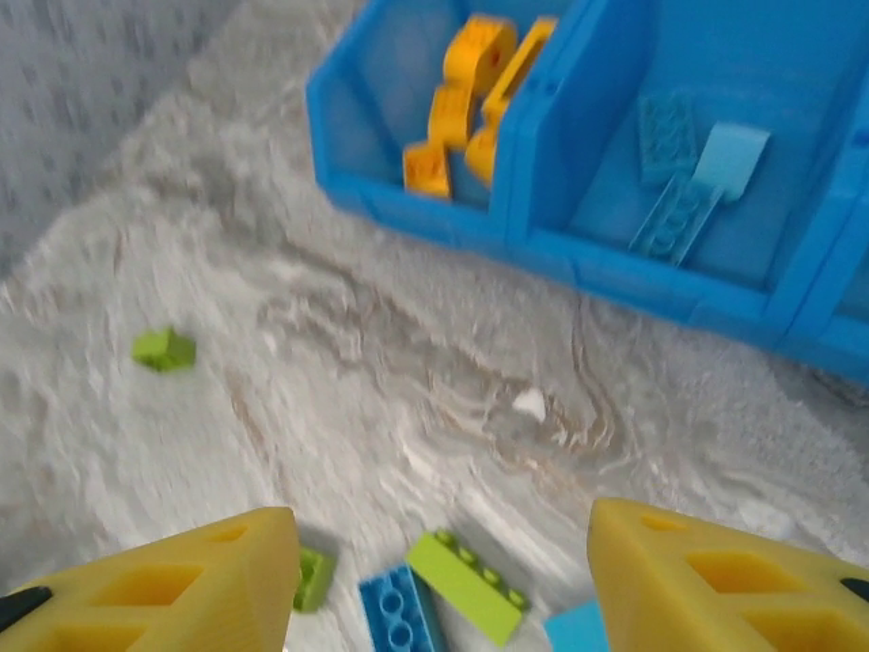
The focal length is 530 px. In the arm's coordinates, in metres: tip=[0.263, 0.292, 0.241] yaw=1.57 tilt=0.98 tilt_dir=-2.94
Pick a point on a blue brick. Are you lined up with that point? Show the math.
Blue brick: at (397, 598)
Where the gripper would land if lowered straight down: (560, 588)
Gap right in the image ≈ -0.085 m
Gap up in the image ≈ -0.003 m
Image right, in the arm's axes = (cos(yaw), sin(yaw)) = (cos(1.57), sin(1.57)) = (0.001, 1.000)
Image up, in the arm's axes = (-sin(yaw), cos(yaw)) = (-1.000, 0.001)
Move = gap right · image right + gap up · image up = -0.085 · (0.001, 1.000) + (-0.003) · (-1.000, 0.001) = (0.003, -0.085) m
Goal = tip + move = (0.263, 0.292) + (0.003, -0.085) = (0.266, 0.207) m
Distance to move = √(0.003² + (-0.085)²) = 0.085 m
Lined up (within 0.02 m)? 0.085 ≥ 0.02, so no
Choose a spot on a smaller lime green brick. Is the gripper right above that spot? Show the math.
Smaller lime green brick: at (164, 352)
Where the gripper would land if lowered straight down: (560, 588)
Gap right in the image ≈ -0.260 m
Gap up in the image ≈ 0.160 m
Image right, in the arm's axes = (cos(yaw), sin(yaw)) = (cos(1.57), sin(1.57)) = (0.001, 1.000)
Image up, in the arm's axes = (-sin(yaw), cos(yaw)) = (-1.000, 0.001)
Move = gap right · image right + gap up · image up = -0.260 · (0.001, 1.000) + 0.160 · (-1.000, 0.001) = (-0.160, -0.260) m
Goal = tip + move = (0.263, 0.292) + (-0.160, -0.260) = (0.103, 0.032) m
Distance to move = √((-0.160)² + (-0.260)²) = 0.305 m
Lined up (within 0.02 m)? 0.305 ≥ 0.02, so no
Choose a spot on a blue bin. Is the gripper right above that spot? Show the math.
Blue bin: at (770, 67)
Where the gripper would land if lowered straight down: (560, 588)
Gap right in the image ≈ 0.190 m
Gap up in the image ≈ 0.326 m
Image right, in the arm's axes = (cos(yaw), sin(yaw)) = (cos(1.57), sin(1.57)) = (0.001, 1.000)
Image up, in the arm's axes = (-sin(yaw), cos(yaw)) = (-1.000, 0.001)
Move = gap right · image right + gap up · image up = 0.190 · (0.001, 1.000) + 0.326 · (-1.000, 0.001) = (-0.326, 0.190) m
Goal = tip + move = (0.263, 0.292) + (-0.326, 0.190) = (-0.063, 0.482) m
Distance to move = √((-0.326)² + 0.190²) = 0.377 m
Lined up (within 0.02 m)? 0.377 ≥ 0.02, so no
